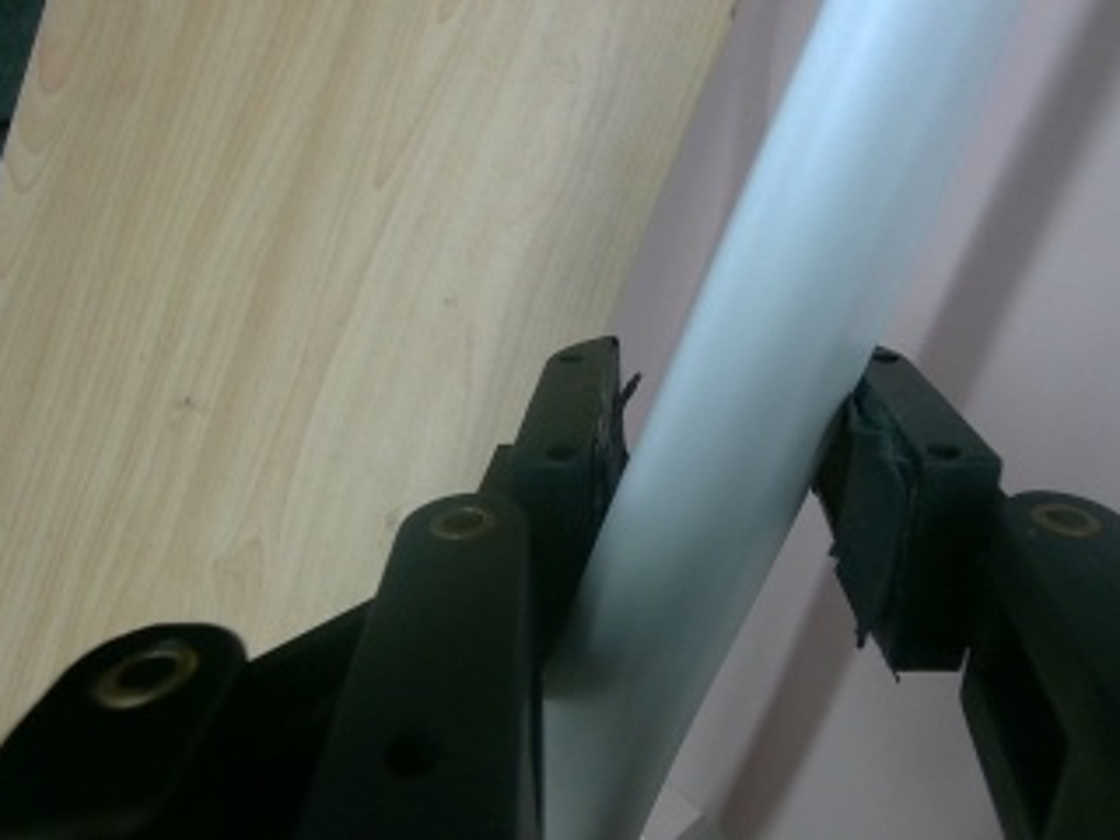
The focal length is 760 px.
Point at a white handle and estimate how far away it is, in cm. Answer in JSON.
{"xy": [771, 351], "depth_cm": 8.4}
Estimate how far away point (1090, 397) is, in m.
0.201
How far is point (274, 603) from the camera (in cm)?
35.5
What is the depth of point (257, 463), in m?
0.351
